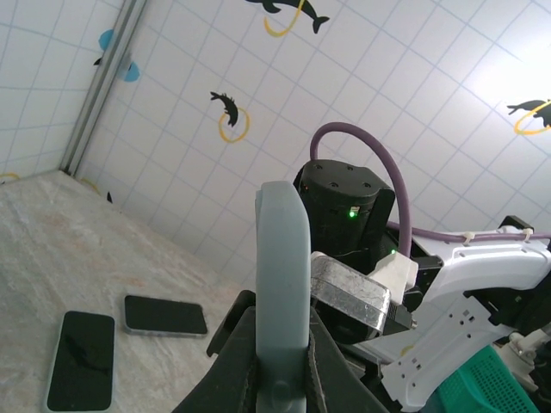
The distance between the lens and point (506, 274) is 14.4 inches.
The camera's distance to the green basket at (482, 387) comes out to 37.2 inches.
Ranking point (465, 111) and the case at (281, 284) by depth, the farther comes out as point (465, 111).
In the real scene, the green basket at (482, 387) and the case at (281, 284) are separated by 45.8 inches, point to point.
The estimated depth of point (125, 61) from the camera is 28.7 inches.
Between point (440, 396) and point (480, 60), the one closer to the camera is point (480, 60).
